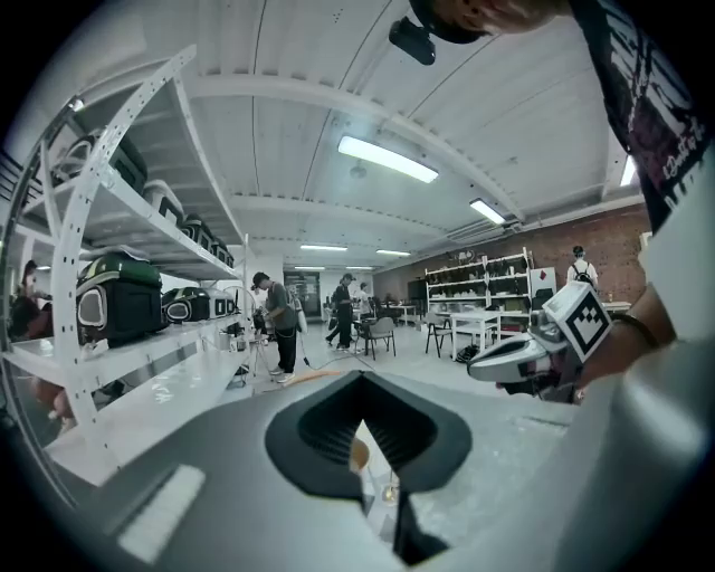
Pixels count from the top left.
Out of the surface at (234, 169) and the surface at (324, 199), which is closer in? The surface at (234, 169), I think.
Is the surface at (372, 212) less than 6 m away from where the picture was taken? yes
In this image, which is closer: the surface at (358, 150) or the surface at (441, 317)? Pretty sure it's the surface at (358, 150).
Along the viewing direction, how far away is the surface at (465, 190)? 2.38 m, roughly.
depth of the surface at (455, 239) 4.13 m.
